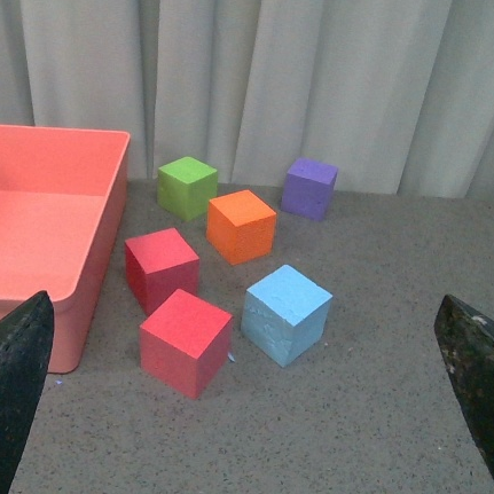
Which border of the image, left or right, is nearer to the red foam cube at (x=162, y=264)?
Left.
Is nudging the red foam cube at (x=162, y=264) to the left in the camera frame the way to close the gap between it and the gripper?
No.
